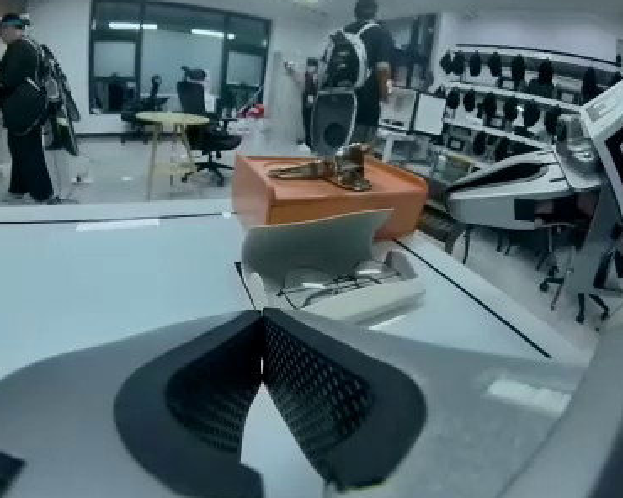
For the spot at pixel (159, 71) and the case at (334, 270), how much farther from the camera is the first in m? About 3.01 m.
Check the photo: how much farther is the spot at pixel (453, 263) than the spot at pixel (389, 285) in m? The gap is 0.10 m.
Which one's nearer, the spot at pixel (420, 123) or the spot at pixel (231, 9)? The spot at pixel (420, 123), by the look of it.
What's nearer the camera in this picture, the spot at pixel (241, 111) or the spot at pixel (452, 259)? The nearer one is the spot at pixel (452, 259).
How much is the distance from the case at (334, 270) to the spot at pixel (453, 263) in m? About 0.19 m apart.
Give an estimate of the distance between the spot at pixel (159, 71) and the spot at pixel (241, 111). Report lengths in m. Estimated: 1.84 m.
